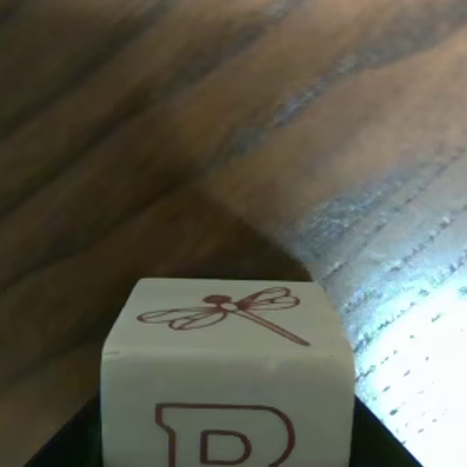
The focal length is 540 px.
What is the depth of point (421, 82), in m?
0.089
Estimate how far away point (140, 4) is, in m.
0.087
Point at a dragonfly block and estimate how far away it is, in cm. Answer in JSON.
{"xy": [225, 356], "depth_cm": 7.1}
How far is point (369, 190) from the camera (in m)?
0.092
